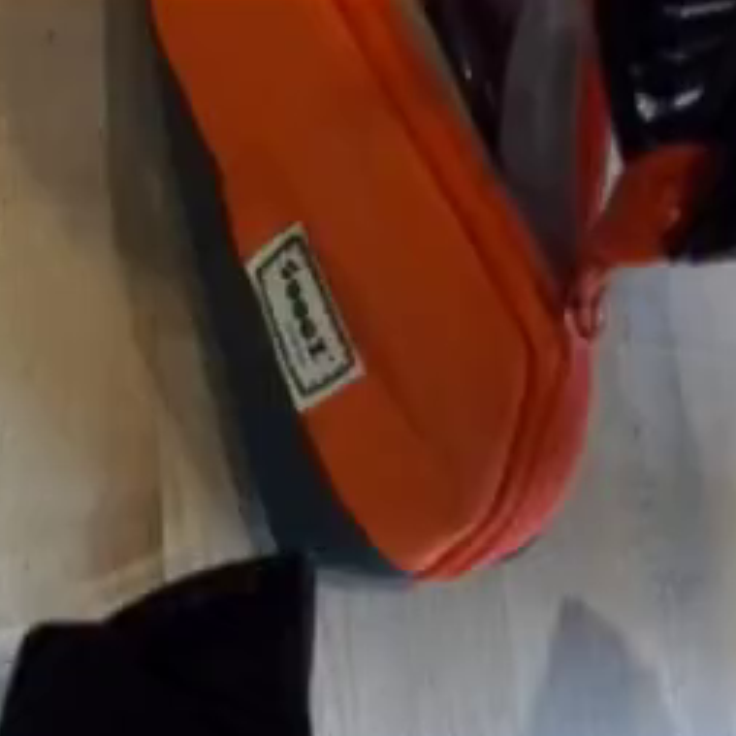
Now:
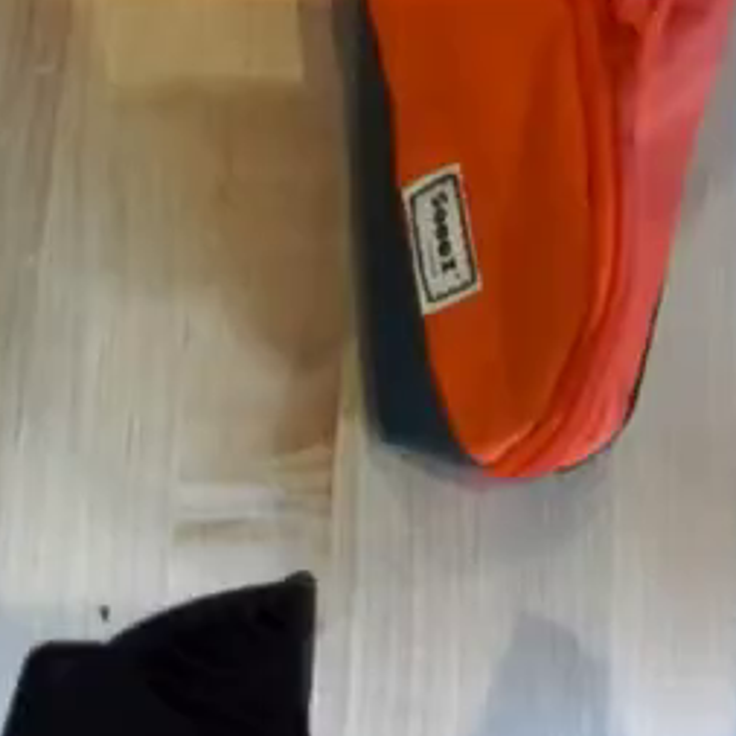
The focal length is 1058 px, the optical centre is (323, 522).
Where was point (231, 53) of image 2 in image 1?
out of view
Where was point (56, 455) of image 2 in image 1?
out of view
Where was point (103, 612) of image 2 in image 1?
out of view
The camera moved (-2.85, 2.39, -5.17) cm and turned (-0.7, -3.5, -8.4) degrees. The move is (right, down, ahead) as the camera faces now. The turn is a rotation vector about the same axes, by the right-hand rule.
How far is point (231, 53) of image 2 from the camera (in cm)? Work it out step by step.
Match in image 1: out of view, so can't triangulate
Estimated depth ≈ 33.4 cm
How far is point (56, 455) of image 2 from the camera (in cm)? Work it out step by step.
Match in image 1: out of view, so can't triangulate
Estimated depth ≈ 30.5 cm
